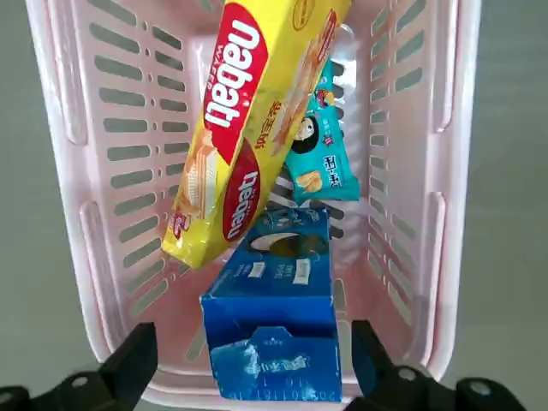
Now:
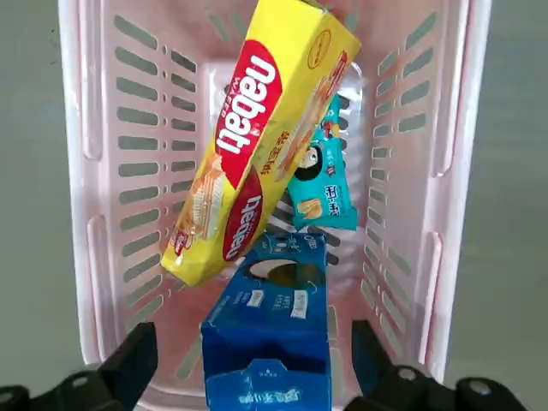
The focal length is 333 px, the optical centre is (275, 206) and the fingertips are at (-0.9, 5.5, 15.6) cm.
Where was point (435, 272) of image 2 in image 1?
[440, 232]
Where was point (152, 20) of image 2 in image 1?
out of view
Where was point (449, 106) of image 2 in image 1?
[446, 54]
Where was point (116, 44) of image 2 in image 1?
[90, 19]
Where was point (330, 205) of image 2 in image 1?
[330, 177]
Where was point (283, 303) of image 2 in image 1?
[285, 272]
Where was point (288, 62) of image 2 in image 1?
[271, 23]
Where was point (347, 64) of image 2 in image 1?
[337, 25]
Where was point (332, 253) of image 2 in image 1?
[336, 226]
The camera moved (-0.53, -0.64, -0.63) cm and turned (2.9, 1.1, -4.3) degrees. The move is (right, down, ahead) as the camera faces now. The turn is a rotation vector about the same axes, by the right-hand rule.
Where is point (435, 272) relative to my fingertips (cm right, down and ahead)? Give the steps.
Same point in image 1: (440, 232)
Lens distortion: small, but there's too little parallax to triangulate reliably
Estimated depth ~ 16.3 cm
Right of the camera = (x - centre x) * depth / focal length = (435 - 275) * 16.3 / 333 = 7.8 cm
Down from the camera = (y - centre y) * depth / focal length = (272 - 206) * 16.3 / 333 = 3.2 cm
From the fingertips = (right, down, depth) - fingertips = (7.8, 3.2, 16.3) - (-0.9, 5.5, 15.6) = (8.7, -2.3, 0.7) cm
Between the fingers? no
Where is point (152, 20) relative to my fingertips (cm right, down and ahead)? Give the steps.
Same point in image 1: out of view, so can't triangulate
Estimated depth ~ 21.1 cm
Right of the camera ~ -7.8 cm
Down from the camera ~ -12.0 cm
From the fingertips = (right, down, depth) - fingertips = (-7.8, -12.0, 21.1) - (-0.9, 5.5, 15.6) = (-6.9, -17.5, 5.5) cm
Between the fingers? no
